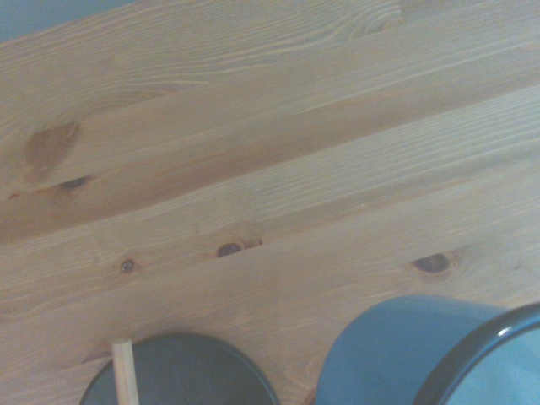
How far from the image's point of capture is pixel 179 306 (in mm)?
396

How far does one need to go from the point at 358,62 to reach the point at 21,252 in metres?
0.309

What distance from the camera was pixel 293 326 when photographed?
391 millimetres

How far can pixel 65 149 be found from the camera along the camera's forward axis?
0.416 meters

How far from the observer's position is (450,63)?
1.374 ft

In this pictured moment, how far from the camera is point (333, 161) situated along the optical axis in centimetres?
40.9

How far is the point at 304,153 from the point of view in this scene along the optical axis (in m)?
0.411

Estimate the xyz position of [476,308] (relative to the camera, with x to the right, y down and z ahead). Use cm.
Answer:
(15.2, 7.3, 37.5)

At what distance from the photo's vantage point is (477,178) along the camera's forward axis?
40.5 cm

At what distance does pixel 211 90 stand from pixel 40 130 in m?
0.143

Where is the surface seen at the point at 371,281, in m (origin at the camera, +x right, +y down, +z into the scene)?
(0.080, 0.056, 0.395)

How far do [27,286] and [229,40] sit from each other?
0.835ft

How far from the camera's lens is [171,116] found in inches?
16.45

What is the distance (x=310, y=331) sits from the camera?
0.391 metres

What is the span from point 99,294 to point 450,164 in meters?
0.294

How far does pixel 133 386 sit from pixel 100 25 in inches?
12.06

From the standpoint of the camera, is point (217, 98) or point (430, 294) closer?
point (430, 294)

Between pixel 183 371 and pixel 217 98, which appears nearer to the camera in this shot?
pixel 183 371

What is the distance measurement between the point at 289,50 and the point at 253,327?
0.227 m

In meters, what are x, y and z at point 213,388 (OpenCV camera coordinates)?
(-0.040, 0.133, 0.377)
